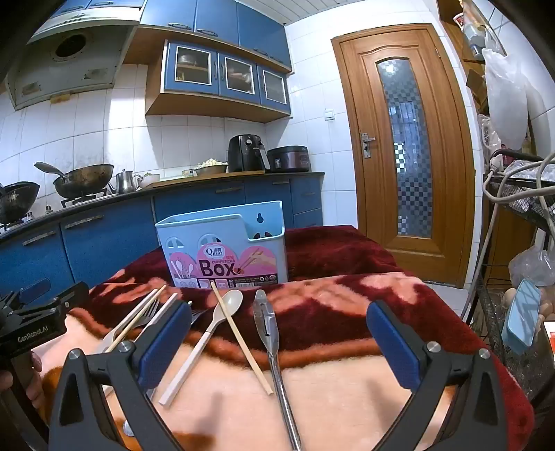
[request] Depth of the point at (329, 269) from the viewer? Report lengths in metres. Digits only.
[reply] 0.340
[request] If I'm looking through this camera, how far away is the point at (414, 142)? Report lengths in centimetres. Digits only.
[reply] 106.9
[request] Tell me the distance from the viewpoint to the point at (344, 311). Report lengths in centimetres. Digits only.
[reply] 20.6
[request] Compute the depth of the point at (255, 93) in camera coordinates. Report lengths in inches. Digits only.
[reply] 48.1
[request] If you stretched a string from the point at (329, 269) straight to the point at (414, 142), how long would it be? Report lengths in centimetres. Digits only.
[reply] 128.2
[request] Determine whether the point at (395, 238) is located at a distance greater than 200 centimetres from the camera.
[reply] no
